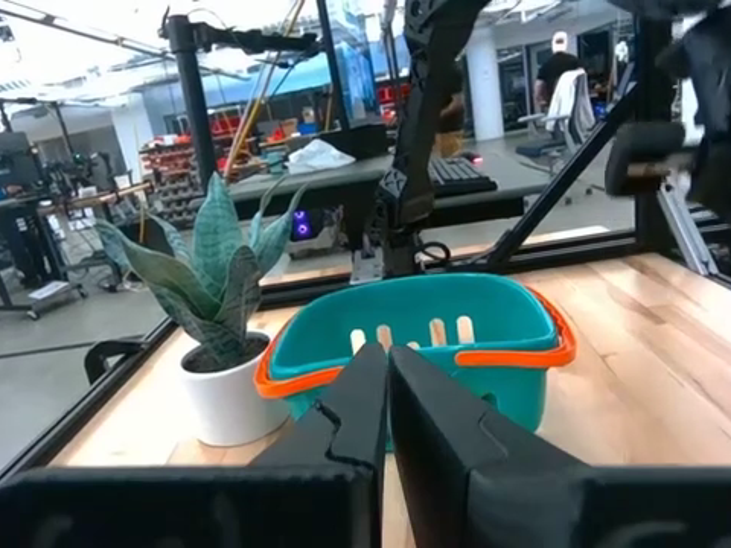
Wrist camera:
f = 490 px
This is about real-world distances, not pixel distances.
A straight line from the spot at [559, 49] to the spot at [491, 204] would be 388 cm long.
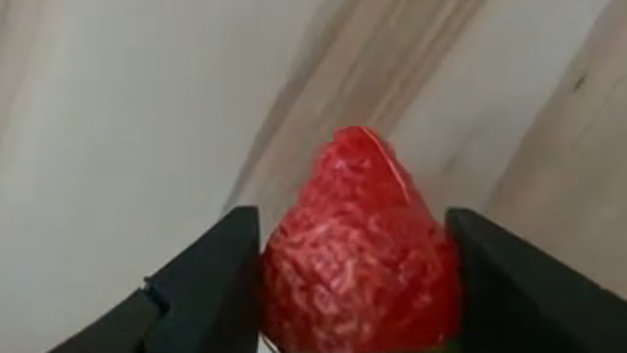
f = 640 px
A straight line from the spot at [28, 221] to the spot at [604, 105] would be 12 cm long.
